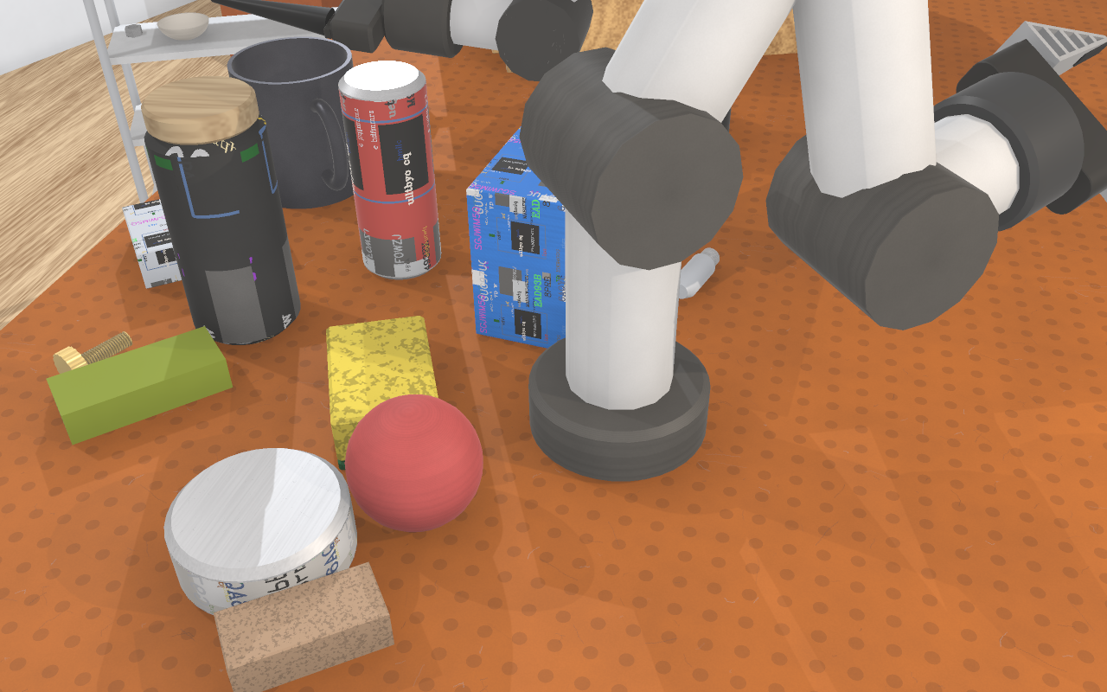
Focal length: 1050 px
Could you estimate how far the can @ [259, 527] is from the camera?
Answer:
About 476 mm
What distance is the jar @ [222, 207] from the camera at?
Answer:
About 580 mm
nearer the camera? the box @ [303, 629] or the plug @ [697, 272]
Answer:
The box
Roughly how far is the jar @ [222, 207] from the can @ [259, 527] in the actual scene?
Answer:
About 197 mm
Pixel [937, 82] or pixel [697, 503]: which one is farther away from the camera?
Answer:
Pixel [937, 82]
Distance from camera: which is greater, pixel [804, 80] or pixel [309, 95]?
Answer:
Pixel [309, 95]
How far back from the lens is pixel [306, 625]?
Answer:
About 448 mm
